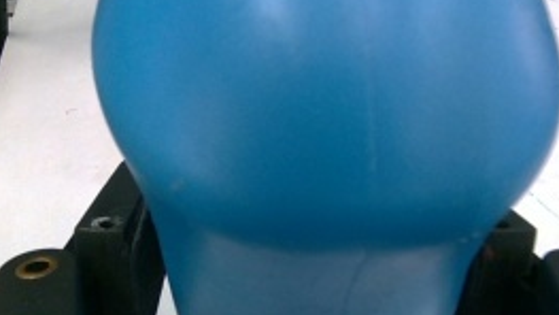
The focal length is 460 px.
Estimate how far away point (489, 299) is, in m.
0.076
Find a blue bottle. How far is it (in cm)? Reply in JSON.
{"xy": [326, 60], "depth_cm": 4.6}
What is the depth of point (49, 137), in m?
0.300
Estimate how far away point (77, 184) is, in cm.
26.5
